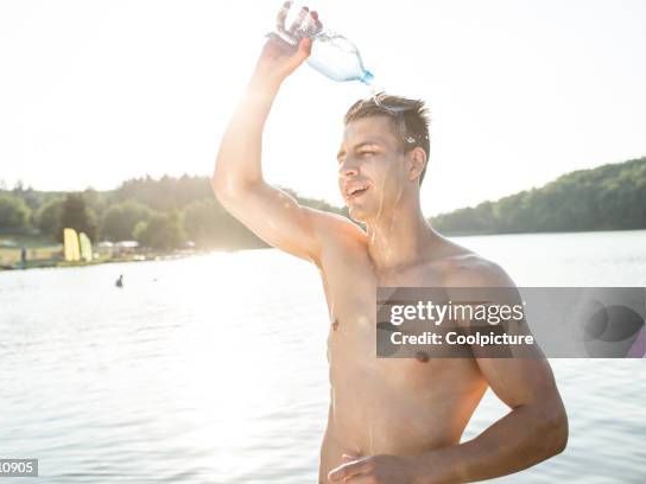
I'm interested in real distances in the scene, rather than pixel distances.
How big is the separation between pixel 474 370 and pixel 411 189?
2.64 feet

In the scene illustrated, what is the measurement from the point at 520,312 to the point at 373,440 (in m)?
0.85

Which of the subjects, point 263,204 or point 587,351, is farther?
point 587,351

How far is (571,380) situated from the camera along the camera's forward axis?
17.0 metres

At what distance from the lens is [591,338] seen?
2802 centimetres

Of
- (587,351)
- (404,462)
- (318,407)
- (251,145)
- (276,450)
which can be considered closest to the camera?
(404,462)

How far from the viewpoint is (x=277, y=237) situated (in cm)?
321

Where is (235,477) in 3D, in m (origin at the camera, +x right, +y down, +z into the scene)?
(-1.32, 3.55, 10.75)

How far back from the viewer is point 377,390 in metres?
2.87

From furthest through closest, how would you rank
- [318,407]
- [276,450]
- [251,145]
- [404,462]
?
1. [318,407]
2. [276,450]
3. [251,145]
4. [404,462]

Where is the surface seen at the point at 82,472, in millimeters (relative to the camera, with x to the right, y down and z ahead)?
(-3699, 3553, 10925)

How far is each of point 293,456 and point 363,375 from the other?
913 cm

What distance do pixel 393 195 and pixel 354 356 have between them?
0.70 m

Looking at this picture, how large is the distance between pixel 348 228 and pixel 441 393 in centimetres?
93

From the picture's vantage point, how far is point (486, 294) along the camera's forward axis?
251cm

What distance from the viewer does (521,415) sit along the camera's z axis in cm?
224

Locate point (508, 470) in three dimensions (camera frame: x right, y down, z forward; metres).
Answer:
(0.57, 0.70, 2.19)

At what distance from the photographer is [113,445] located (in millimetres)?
12379

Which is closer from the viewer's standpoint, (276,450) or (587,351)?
(276,450)

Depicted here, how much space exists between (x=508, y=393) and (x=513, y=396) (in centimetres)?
2

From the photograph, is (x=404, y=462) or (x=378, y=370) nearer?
(x=404, y=462)

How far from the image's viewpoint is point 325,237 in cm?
327

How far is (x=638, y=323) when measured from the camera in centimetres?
3063
